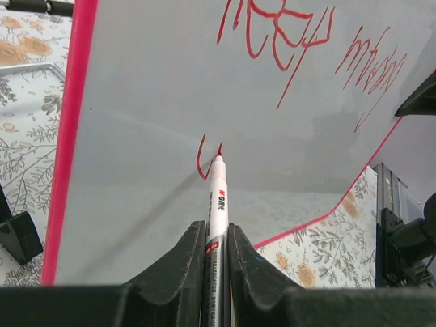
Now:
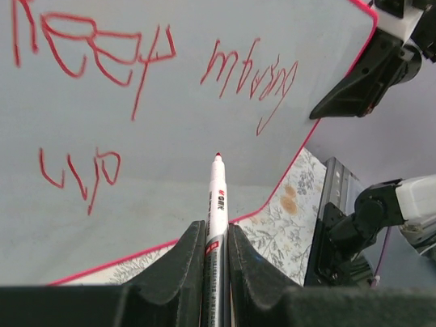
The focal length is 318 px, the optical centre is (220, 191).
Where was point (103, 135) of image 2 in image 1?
[250, 123]
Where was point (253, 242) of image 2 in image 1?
[327, 244]
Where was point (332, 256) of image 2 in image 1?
[398, 260]
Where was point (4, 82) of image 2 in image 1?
[202, 58]
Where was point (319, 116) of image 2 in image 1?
[405, 113]
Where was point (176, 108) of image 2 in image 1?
[310, 97]
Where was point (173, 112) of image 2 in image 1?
[306, 102]
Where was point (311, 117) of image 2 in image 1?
[397, 115]
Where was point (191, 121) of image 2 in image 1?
[315, 113]
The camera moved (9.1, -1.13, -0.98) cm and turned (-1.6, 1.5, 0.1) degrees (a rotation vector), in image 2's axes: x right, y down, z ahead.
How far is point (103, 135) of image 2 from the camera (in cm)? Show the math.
In image 1: (250, 123)
Lens distortion: small
Without the rotation = (250, 123) rotated by (1.6, -1.5, -0.1) degrees = (242, 114)
Disparity in x = 242 - 103 = 139 px
Pixels from centre = 242 - 220 = 22 px
Depth = (focal length * move right - pixels from centre * move ahead) / disparity = (318 * 9.1 - 22 * (-0.98)) / 139 = (2893.8 - (-21.56)) / 139 = 2915.36 / 139 = 21.0 cm
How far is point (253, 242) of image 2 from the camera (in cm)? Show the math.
In image 1: (327, 244)
Lens distortion: small
Without the rotation = (327, 244) rotated by (1.6, -1.5, -0.1) degrees = (317, 234)
Disparity in x = 317 - 253 = 64 px
Pixels from centre = 317 - 220 = 97 px
Depth = (focal length * move right - pixels from centre * move ahead) / disparity = (318 * 9.1 - 97 * (-0.98)) / 64 = (2893.8 - (-95.06)) / 64 = 2988.86 / 64 = 46.7 cm
